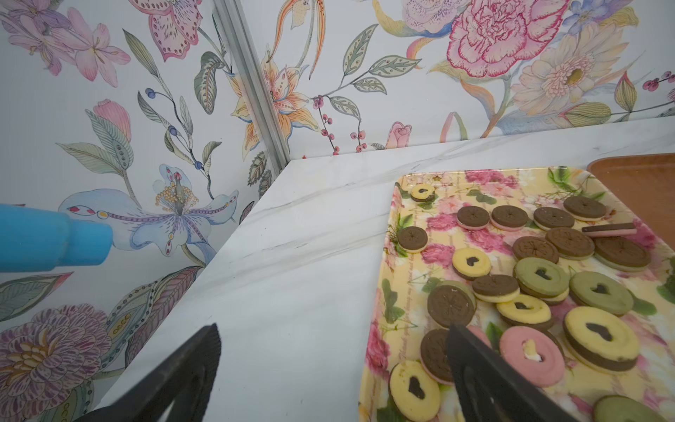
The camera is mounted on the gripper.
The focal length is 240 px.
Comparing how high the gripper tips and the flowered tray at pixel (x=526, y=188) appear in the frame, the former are lower.
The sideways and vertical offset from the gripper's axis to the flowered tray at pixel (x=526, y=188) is 233 mm to the right and 24 mm down.
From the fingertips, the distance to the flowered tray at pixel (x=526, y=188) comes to 310 mm.
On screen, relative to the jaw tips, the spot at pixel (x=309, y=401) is lower.
